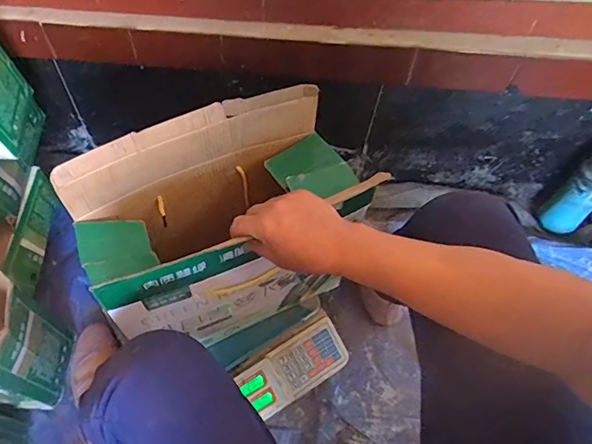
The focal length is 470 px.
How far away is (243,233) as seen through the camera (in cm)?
46.6

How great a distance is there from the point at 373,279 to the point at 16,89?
634 mm

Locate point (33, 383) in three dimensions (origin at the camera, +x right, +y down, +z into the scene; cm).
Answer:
(-40.1, 24.8, 67.2)

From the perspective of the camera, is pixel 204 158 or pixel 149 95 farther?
pixel 149 95

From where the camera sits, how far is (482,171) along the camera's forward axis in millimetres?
982

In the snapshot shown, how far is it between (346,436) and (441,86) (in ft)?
1.95

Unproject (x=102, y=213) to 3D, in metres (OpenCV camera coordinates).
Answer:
(-0.251, -0.011, 0.579)

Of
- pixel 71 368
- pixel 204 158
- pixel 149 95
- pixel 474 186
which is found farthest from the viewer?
pixel 474 186

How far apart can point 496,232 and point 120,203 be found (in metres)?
0.44

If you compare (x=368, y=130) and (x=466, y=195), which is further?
(x=368, y=130)

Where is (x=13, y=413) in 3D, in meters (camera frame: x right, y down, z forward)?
(-0.453, 0.308, 0.700)

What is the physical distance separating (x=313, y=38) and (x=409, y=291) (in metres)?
0.44

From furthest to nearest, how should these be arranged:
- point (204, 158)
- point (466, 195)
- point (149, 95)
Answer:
1. point (149, 95)
2. point (204, 158)
3. point (466, 195)

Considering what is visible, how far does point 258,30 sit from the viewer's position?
708 millimetres

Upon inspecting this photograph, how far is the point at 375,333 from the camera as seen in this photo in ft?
2.91

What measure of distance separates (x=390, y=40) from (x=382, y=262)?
0.41m

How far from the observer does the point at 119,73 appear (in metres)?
0.82

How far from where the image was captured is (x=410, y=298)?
0.44 metres

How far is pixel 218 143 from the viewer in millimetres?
599

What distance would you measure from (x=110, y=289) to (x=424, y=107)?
61.7 centimetres

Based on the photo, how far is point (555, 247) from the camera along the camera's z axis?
952 millimetres

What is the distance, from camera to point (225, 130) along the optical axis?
1.926ft

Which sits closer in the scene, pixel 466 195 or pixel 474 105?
pixel 466 195
